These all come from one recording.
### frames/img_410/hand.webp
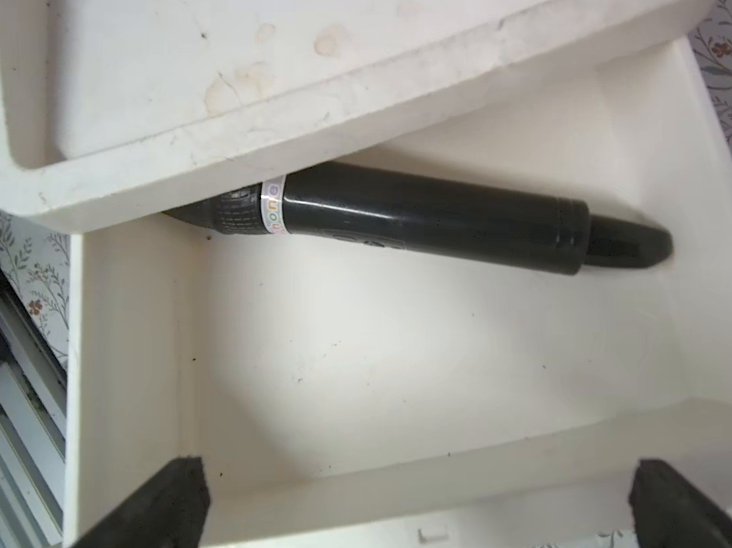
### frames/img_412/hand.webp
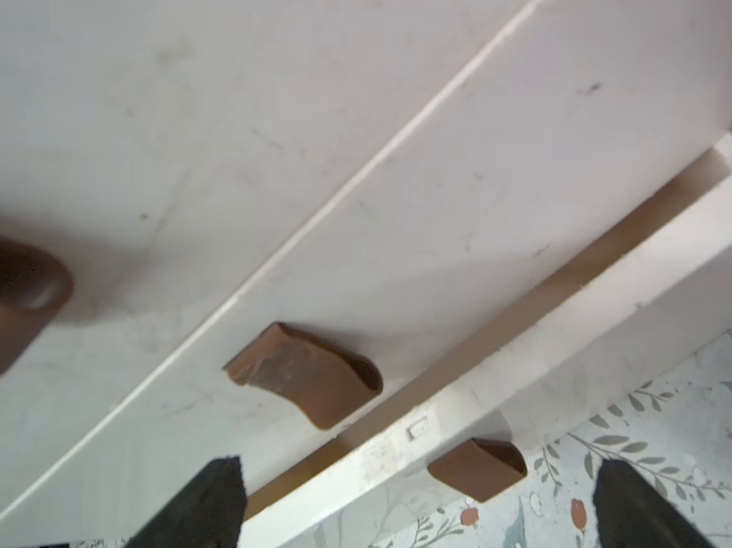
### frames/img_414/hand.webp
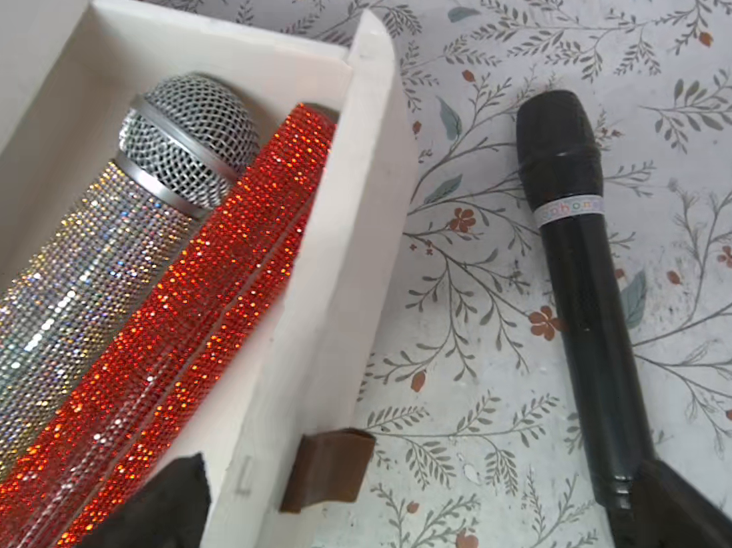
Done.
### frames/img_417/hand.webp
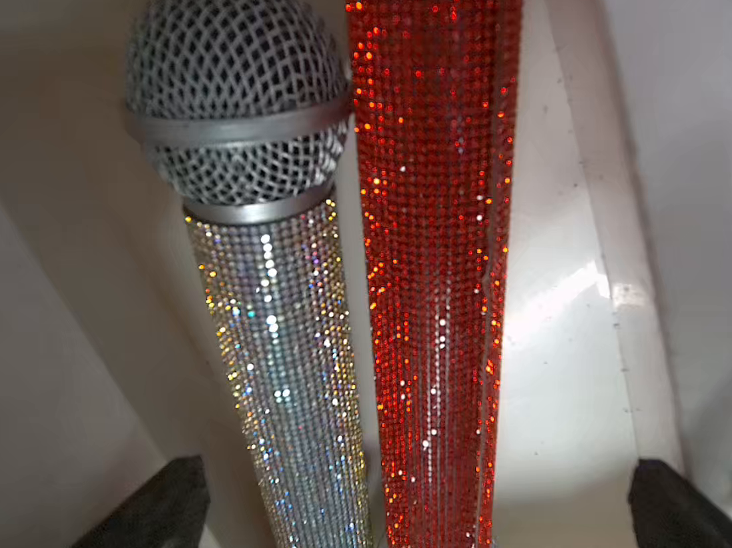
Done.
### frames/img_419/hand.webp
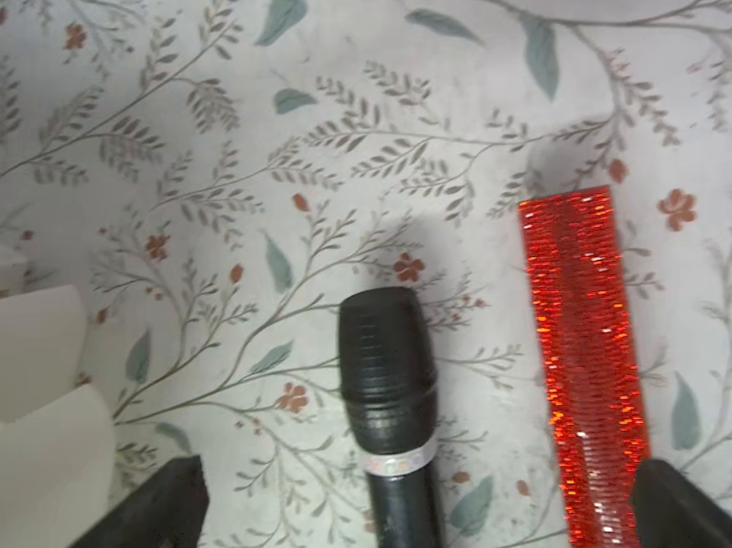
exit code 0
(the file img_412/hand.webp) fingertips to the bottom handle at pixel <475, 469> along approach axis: 41 millimeters
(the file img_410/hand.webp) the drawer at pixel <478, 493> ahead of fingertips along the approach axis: 32 millimeters
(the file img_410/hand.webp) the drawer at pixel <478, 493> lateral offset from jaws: right by 18 millimeters
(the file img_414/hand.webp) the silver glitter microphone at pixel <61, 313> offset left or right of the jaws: left by 128 millimeters
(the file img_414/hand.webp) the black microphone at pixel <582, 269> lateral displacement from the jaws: right by 84 millimeters
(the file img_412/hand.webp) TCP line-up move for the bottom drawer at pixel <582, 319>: right by 45 millimeters / up by 12 millimeters
